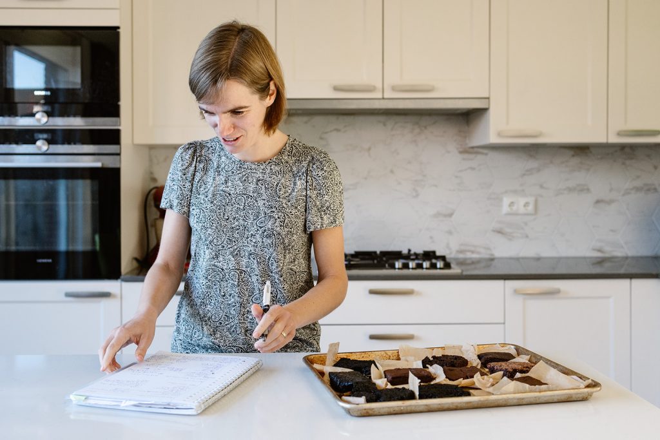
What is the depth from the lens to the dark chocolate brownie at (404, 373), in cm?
116.2
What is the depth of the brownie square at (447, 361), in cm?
125.0
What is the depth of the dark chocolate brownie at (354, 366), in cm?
124.4
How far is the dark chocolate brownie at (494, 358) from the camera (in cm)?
127.4
